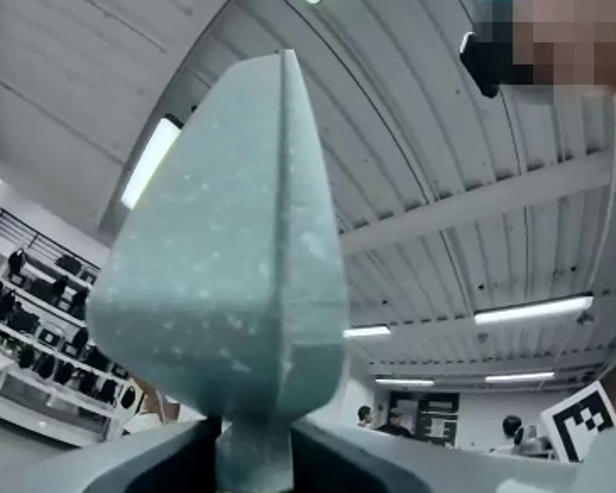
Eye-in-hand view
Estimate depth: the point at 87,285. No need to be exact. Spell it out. two hundred twenty-five centimetres
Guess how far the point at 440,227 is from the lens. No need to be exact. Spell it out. two hundred eleven centimetres
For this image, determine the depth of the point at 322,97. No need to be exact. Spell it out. one hundred sixty-two centimetres
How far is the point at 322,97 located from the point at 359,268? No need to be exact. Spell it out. one hundred eighty-seven centimetres
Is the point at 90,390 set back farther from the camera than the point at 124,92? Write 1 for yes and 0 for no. 1
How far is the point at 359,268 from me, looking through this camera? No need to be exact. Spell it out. two hundred ninety-six centimetres
